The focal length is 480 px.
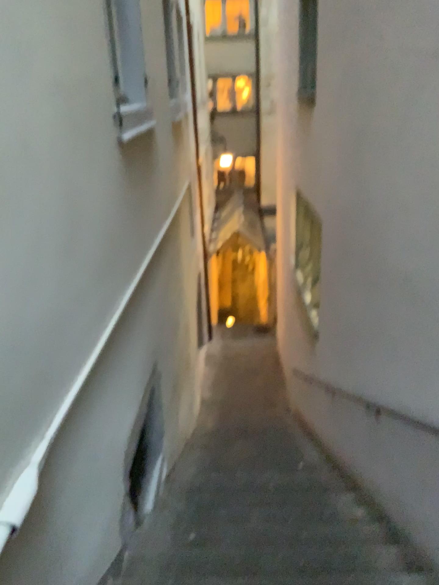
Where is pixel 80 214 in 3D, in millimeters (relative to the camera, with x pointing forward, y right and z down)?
(2240, -640, -329)

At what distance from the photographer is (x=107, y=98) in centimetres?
289

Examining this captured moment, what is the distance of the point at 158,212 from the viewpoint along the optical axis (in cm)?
426

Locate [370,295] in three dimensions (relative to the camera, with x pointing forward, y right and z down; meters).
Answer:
(3.24, 1.02, 0.06)

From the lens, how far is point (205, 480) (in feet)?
14.3

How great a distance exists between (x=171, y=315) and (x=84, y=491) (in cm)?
265

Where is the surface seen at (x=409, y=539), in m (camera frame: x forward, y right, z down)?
(2.65, 1.04, 1.38)

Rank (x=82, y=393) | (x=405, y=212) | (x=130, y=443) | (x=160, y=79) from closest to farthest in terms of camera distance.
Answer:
1. (x=82, y=393)
2. (x=405, y=212)
3. (x=130, y=443)
4. (x=160, y=79)

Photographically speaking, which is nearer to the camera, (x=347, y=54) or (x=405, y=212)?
(x=405, y=212)

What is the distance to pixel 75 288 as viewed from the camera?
215 centimetres

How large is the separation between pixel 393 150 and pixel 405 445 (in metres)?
1.65

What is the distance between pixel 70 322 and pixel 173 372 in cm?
282

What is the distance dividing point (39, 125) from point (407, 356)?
211cm

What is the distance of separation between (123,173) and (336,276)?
7.08 ft

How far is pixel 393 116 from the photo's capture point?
8.87ft

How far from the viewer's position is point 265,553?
2811 mm

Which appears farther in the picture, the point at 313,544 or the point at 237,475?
the point at 237,475

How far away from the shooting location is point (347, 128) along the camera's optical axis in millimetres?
3758

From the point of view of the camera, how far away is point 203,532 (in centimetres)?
318

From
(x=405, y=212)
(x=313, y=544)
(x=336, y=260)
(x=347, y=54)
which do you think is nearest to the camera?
(x=405, y=212)

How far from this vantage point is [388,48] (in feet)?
8.95

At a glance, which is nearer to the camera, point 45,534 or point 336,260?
point 45,534

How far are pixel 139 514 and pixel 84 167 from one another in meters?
2.58
